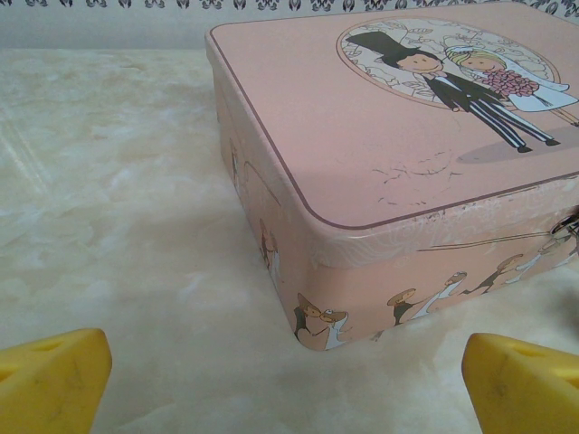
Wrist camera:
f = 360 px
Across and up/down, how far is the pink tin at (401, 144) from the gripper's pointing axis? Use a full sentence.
The in-plane displacement from the gripper axis to the pink tin at (401, 144) amounts to 4.3 centimeters right and 3.8 centimeters up.
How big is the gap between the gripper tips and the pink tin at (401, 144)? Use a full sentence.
Measured at the fingertips, my distance to the pink tin at (401, 144) is 8.7 centimeters.
